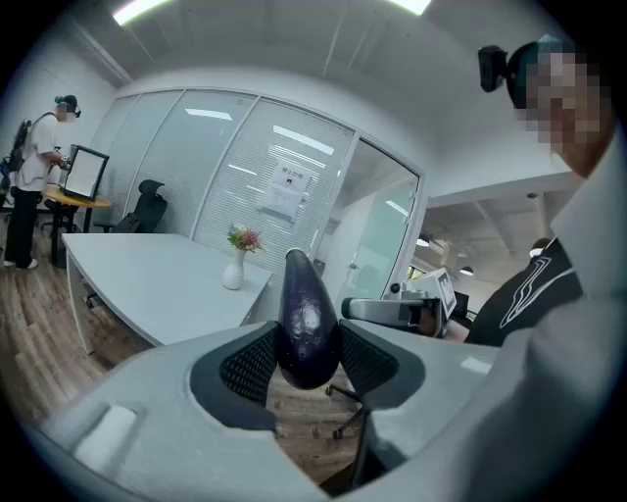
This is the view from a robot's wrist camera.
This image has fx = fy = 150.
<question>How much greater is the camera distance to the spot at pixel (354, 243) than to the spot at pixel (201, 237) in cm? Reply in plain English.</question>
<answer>About 39.9 centimetres further away.</answer>
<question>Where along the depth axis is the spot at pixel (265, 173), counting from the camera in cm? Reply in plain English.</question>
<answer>I'd say 123.2 centimetres.</answer>
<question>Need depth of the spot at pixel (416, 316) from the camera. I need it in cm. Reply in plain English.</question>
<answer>About 16.4 centimetres from the camera.</answer>
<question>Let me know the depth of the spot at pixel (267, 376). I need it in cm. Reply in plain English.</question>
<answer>Looks like 8.6 centimetres.</answer>
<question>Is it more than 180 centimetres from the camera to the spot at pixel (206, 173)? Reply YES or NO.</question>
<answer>NO</answer>
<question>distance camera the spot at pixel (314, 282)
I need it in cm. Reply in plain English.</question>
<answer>Roughly 12.6 centimetres from the viewpoint.</answer>
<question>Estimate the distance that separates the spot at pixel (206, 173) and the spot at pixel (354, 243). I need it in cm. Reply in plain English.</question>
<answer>Around 166.5 centimetres.</answer>
